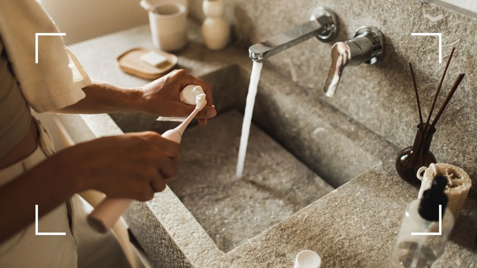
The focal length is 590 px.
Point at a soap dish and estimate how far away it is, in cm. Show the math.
Pixel: (143, 67)
Endpoints: (116, 60), (175, 65)
Apparent size = √((175 − 116)² + (65 − 60)²) = 59 px
Real size ≈ 12.1 cm
Distance = focal length × real size ÷ apparent size = 590 × 12.1 ÷ 59 = 121.0 cm
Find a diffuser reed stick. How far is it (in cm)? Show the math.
Pixel: (439, 88)
Endpoints: (425, 127), (454, 47)
Apparent size = √((454 − 425)² + (127 − 47)²) = 85 px
Real size ≈ 12.6 cm
Distance = focal length × real size ÷ apparent size = 590 × 12.6 ÷ 85 = 87.5 cm
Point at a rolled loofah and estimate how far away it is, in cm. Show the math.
Pixel: (452, 185)
Endpoints: (422, 166), (465, 198)
Apparent size = √((465 − 422)² + (198 − 166)²) = 54 px
Real size ≈ 7.6 cm
Distance = focal length × real size ÷ apparent size = 590 × 7.6 ÷ 54 = 83.0 cm
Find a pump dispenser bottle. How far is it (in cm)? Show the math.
Pixel: (423, 223)
Endpoints: (407, 267), (444, 176)
Apparent size = √((444 − 407)² + (267 − 176)²) = 98 px
Real size ≈ 12.7 cm
Distance = focal length × real size ÷ apparent size = 590 × 12.7 ÷ 98 = 76.5 cm
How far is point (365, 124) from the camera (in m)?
1.08
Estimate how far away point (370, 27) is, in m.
0.98
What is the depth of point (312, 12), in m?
1.09
